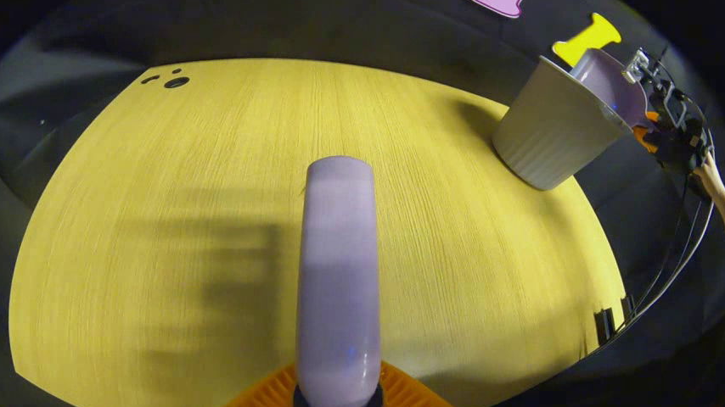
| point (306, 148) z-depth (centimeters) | 33 |
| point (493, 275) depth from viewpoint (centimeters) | 28 |
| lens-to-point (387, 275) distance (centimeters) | 25 |
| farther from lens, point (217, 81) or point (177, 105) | point (217, 81) |
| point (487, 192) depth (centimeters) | 37 |
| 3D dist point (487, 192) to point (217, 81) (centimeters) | 49 |
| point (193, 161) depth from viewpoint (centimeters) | 27 |
